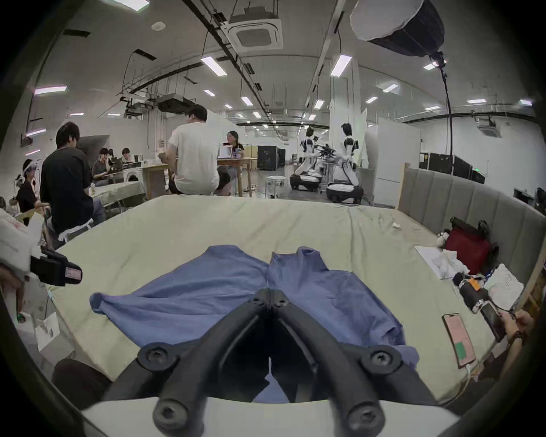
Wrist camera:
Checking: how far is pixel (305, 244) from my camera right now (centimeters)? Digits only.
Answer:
55.5
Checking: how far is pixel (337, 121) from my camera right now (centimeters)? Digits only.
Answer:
487.1
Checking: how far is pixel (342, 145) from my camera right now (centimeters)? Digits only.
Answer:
262.1
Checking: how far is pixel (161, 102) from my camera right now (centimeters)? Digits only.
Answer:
422.8
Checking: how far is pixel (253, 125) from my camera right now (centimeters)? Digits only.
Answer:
761.3
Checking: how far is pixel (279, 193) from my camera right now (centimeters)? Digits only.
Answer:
336.9
